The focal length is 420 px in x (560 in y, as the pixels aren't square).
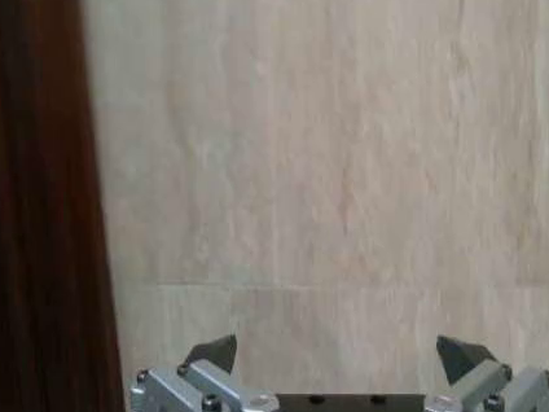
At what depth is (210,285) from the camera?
1.464 ft

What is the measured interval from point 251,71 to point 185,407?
302 millimetres

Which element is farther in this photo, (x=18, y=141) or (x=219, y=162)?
(x=18, y=141)

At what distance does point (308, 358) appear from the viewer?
43.4 centimetres

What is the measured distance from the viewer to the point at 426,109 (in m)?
0.376

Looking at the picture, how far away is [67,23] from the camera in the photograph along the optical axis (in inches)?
16.57

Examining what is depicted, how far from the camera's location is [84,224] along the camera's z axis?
1.477ft

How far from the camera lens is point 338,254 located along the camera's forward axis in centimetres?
41.2

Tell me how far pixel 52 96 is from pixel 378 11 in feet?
1.062

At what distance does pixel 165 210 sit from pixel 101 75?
0.118 meters

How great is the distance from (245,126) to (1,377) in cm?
50.7

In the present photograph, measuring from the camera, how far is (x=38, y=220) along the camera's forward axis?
602 millimetres

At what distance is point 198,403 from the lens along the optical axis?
0.467 feet

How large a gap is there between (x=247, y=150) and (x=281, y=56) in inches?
2.97

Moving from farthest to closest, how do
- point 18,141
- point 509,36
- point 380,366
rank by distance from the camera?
point 18,141 > point 380,366 > point 509,36

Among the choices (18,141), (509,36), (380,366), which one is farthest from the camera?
(18,141)

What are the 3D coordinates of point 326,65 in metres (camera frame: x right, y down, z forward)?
(0.050, -0.099, 0.390)

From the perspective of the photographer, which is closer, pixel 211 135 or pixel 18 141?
pixel 211 135

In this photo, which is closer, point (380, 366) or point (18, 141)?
point (380, 366)

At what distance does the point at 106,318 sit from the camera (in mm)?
465

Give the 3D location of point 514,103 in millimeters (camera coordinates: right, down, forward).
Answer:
(217, -70, 358)

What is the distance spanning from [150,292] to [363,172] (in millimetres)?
243

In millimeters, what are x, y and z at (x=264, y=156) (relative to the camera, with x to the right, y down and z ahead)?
(-8, -37, 415)
